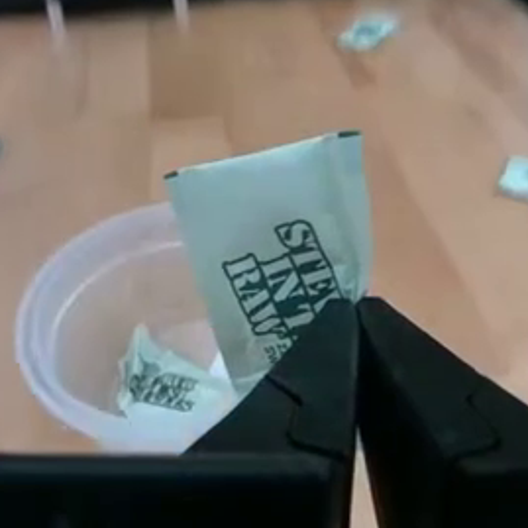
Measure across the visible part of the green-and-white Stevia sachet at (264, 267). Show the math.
Actual size ≈ 3.1 cm
Edges: (198, 284), (371, 241)
Size in pixels = √((371 − 198)² + (284 − 241)²) = 178 px
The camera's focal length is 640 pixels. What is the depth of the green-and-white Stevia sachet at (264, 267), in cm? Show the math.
Depth = focal length × actual size ÷ size in pixels = 640 × 3.1 ÷ 178 = 11.1 cm
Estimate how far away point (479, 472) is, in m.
0.056
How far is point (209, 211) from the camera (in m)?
0.110
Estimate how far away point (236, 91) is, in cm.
45.2
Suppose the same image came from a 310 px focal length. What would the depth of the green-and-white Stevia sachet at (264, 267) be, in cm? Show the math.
Depth = focal length × actual size ÷ size in pixels = 310 × 3.1 ÷ 178 = 5.4 cm
